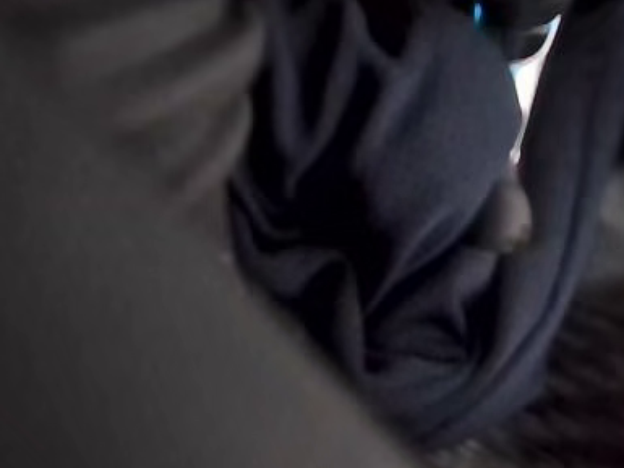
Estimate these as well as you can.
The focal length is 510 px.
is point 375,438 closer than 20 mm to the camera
Nope
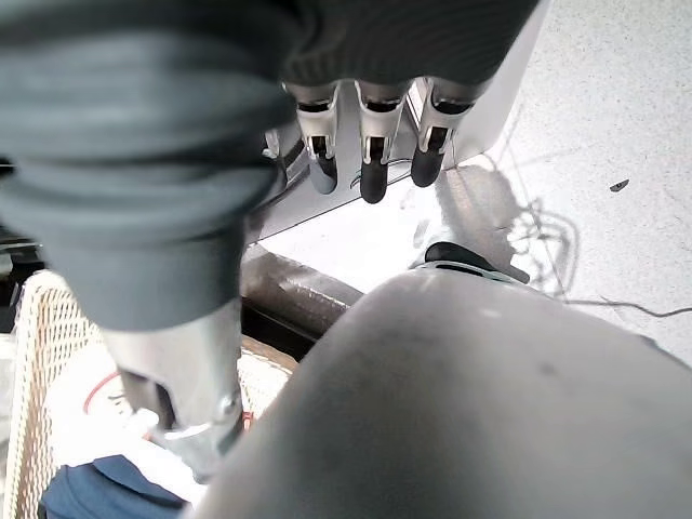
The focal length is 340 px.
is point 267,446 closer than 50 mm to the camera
Nope
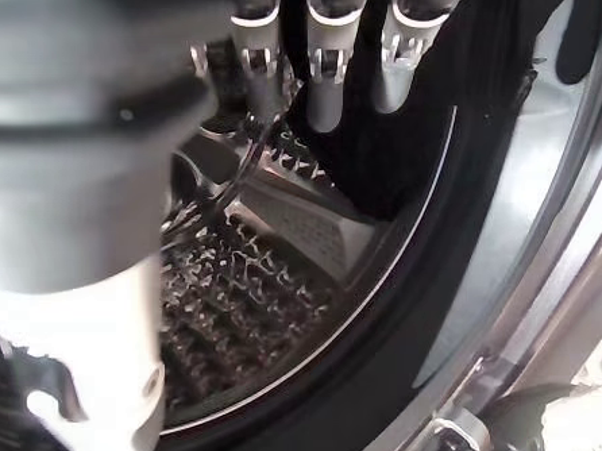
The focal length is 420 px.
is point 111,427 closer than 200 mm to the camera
Yep
